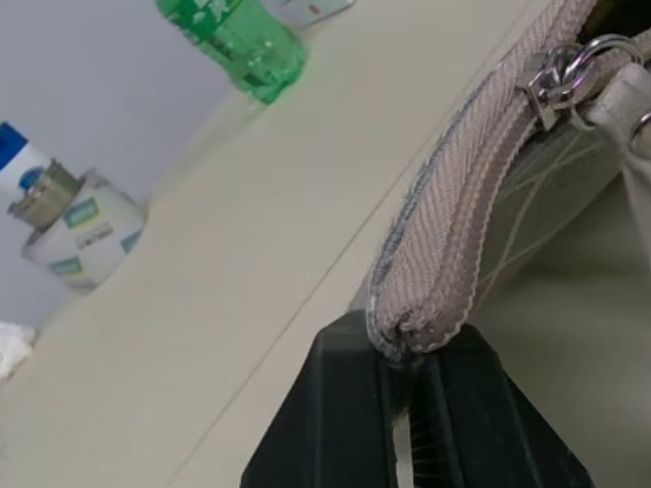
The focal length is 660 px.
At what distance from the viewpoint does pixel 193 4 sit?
0.455 m

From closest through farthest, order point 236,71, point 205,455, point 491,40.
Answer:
point 205,455
point 491,40
point 236,71

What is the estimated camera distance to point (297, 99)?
0.460m

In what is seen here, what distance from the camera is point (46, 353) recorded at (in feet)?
1.642

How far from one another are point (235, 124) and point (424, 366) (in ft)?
1.571

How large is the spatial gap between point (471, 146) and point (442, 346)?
0.026 m

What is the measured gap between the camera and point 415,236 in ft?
0.261

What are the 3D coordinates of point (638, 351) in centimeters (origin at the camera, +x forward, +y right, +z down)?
(13.8, 6.7, 2.3)

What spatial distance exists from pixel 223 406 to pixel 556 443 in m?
0.211

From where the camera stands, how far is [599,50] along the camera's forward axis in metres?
0.086

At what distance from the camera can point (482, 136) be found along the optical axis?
3.29 inches

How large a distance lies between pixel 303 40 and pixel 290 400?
504 millimetres

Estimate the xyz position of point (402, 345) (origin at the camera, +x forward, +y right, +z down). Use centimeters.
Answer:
(7.6, 0.9, 1.2)

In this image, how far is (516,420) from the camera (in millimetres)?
68

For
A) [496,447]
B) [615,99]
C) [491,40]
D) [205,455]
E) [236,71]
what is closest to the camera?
[496,447]

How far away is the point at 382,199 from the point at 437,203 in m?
0.203

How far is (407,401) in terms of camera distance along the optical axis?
3.04 inches

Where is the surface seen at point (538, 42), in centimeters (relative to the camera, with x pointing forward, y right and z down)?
(9.1, 2.9, -2.8)

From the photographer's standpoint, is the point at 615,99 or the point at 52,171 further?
the point at 52,171

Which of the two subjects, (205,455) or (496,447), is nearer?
(496,447)

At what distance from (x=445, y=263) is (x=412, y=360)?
1.2cm

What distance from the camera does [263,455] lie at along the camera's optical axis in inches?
2.72

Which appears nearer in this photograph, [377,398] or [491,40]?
[377,398]
